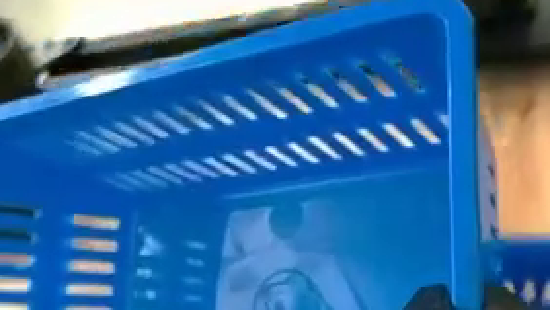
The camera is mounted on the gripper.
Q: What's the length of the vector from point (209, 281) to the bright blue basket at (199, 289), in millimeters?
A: Taking depth into account, point (209, 281) and the bright blue basket at (199, 289) are 4 mm apart.
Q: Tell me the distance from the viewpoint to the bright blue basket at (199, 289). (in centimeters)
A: From the lens, the bright blue basket at (199, 289) is about 19.6 cm away.
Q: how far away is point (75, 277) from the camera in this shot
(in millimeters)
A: Point (75, 277) has a depth from the camera of 196 mm.
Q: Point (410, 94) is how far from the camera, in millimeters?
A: Seen from the camera, point (410, 94) lies at a depth of 143 mm.
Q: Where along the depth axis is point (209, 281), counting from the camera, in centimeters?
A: The distance from the camera to point (209, 281) is 19.6 cm.
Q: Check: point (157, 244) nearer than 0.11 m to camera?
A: no
